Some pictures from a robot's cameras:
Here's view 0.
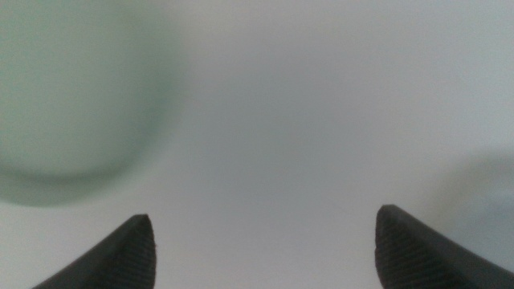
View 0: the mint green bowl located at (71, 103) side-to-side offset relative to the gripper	left by 13.6 cm
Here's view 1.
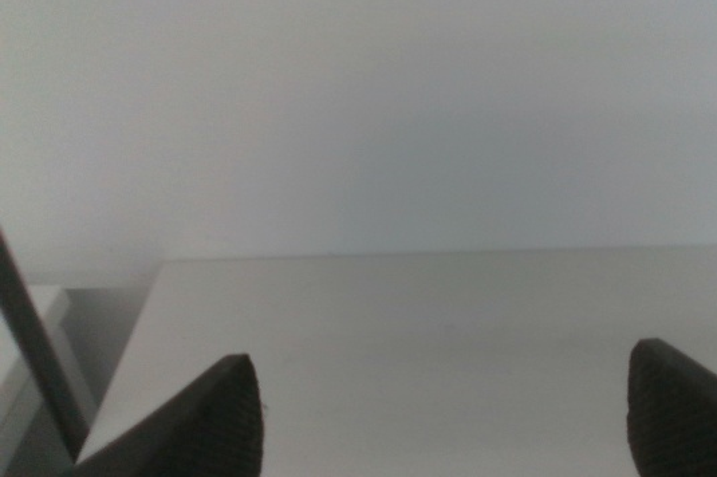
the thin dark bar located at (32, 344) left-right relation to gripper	left
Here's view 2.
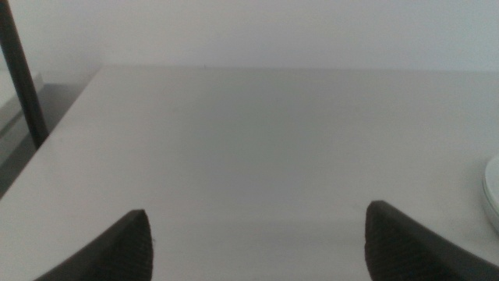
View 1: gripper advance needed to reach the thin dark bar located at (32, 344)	28.9 cm
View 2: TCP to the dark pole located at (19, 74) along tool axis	30.9 cm
